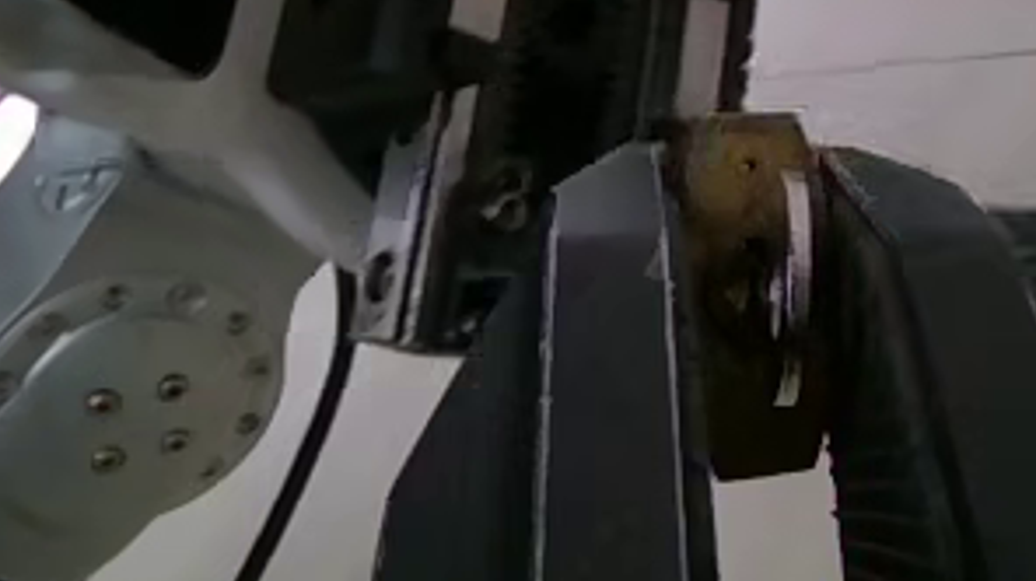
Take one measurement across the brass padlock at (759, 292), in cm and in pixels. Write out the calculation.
Physical size ≈ 2.5 cm
Opposite edges: (736, 115), (782, 469)
Apparent size = √((782 - 736)² + (469 - 115)²) = 357 px
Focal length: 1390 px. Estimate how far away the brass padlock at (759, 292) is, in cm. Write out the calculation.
Depth = focal length · physical size / apparent size = 1390 · 2.5 / 357 = 9.7 cm
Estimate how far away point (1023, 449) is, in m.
0.067
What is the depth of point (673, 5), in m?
0.176
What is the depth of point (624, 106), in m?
0.172
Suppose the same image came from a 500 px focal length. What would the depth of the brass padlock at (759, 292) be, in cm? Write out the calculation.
Depth = focal length · physical size / apparent size = 500 · 2.5 / 357 = 3.5 cm
